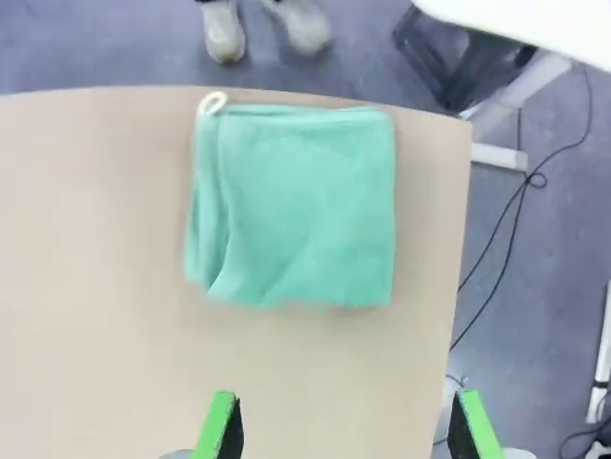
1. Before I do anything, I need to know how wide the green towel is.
17.6 cm
